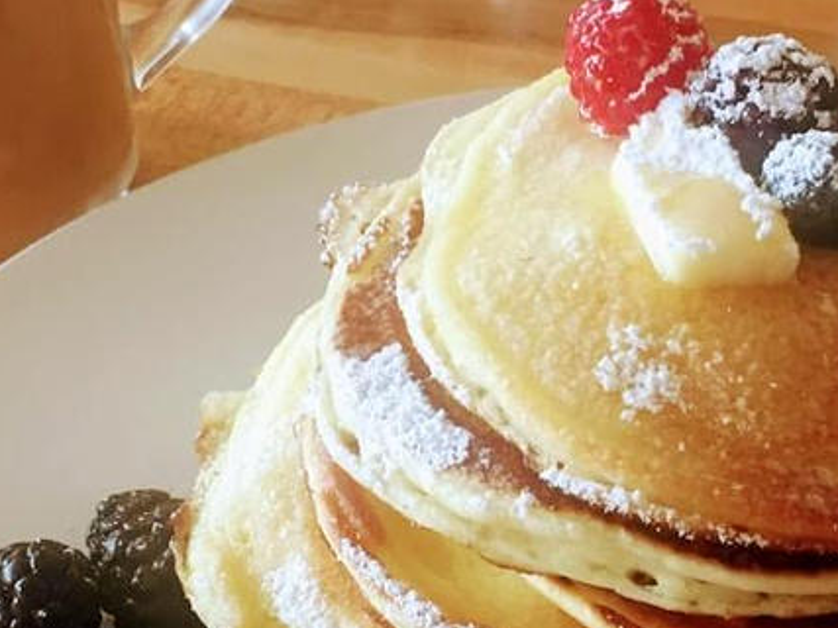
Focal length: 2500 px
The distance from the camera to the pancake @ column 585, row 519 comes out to twelve inches.
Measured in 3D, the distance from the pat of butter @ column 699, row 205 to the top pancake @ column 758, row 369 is one inch.
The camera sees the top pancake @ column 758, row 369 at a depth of twelve inches.
